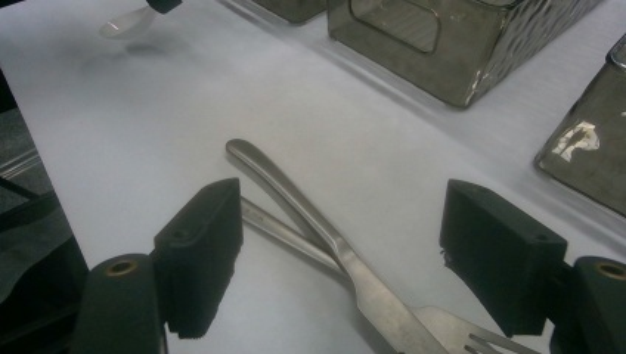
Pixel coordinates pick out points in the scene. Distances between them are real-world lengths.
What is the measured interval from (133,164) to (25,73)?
18.1cm

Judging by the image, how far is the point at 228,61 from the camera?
0.953 ft

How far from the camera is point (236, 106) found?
0.832 ft

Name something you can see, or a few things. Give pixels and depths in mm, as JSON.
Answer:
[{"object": "metal knife", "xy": [325, 236], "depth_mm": 176}, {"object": "fork", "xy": [443, 328], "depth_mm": 148}]

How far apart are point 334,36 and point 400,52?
0.257ft

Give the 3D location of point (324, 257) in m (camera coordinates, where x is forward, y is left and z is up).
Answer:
(0.172, -0.007, -0.043)

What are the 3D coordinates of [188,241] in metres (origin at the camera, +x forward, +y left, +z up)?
(0.067, 0.026, -0.013)

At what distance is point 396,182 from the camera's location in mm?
203

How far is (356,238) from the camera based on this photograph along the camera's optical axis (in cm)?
18.2

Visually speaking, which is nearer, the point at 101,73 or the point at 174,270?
the point at 174,270

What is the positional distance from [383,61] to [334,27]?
0.060 meters

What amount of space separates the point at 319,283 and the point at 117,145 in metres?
0.182

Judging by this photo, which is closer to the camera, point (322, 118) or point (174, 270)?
point (174, 270)

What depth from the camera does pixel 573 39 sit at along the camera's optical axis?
27.7 cm

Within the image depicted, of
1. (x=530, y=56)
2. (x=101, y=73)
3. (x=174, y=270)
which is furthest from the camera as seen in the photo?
(x=101, y=73)

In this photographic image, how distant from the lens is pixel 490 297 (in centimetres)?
7.9

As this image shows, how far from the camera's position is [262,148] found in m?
0.227

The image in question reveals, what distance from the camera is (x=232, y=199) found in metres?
0.090
